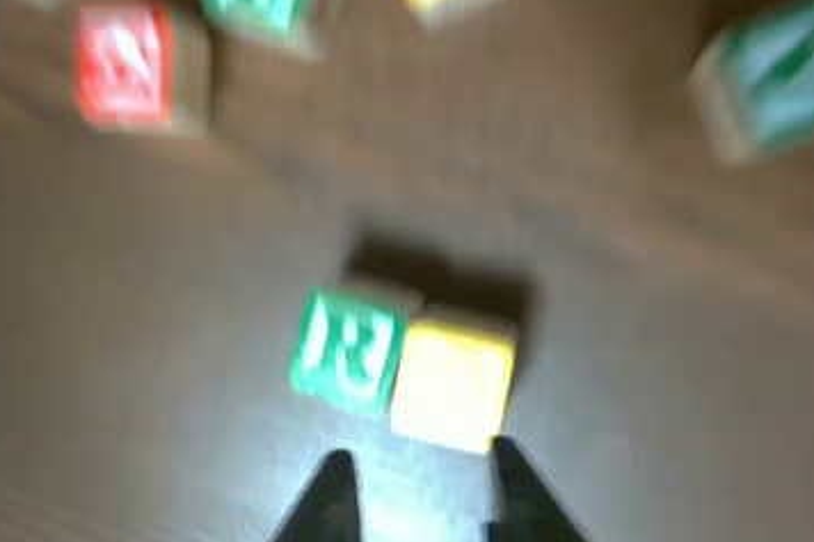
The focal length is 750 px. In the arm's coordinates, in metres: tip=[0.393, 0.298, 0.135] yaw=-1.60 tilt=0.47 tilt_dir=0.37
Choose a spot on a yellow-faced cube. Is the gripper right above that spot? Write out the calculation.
Yellow-faced cube: at (458, 362)
Going straight down, the gripper lands at: (482, 366)
Gap right in the image ~ -0.007 m
Gap up in the image ~ 0.001 m
Image right, in the arm's axes = (cos(yaw), sin(yaw)) = (cos(-1.60), sin(-1.60)) = (-0.029, -1.000)
Image up, in the arm's axes = (-sin(yaw), cos(yaw)) = (1.000, -0.029)
Move = gap right * image right + gap up * image up = -0.007 * (-0.029, -1.000) + 0.001 * (1.000, -0.029) = (0.001, 0.007) m
Goal = tip + move = (0.393, 0.298) + (0.001, 0.007) = (0.394, 0.305) m
Length of the move = sqrt(0.001**2 + 0.007**2) = 0.007 m
Lined up (within 0.02 m)? 0.007 < 0.02, so yes
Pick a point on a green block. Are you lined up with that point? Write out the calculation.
Green block: at (350, 341)
Going straight down, the gripper lands at: (482, 366)
Gap right in the image ~ -0.037 m
Gap up in the image ~ 0.006 m
Image right, in the arm's axes = (cos(yaw), sin(yaw)) = (cos(-1.60), sin(-1.60)) = (-0.029, -1.000)
Image up, in the arm's axes = (-sin(yaw), cos(yaw)) = (1.000, -0.029)
Move = gap right * image right + gap up * image up = -0.037 * (-0.029, -1.000) + 0.006 * (1.000, -0.029) = (0.007, 0.037) m
Goal = tip + move = (0.393, 0.298) + (0.007, 0.037) = (0.400, 0.335) m
Length of the move = sqrt(0.007**2 + 0.037**2) = 0.038 m
Lined up (within 0.02 m)? 0.038 >= 0.02, so no
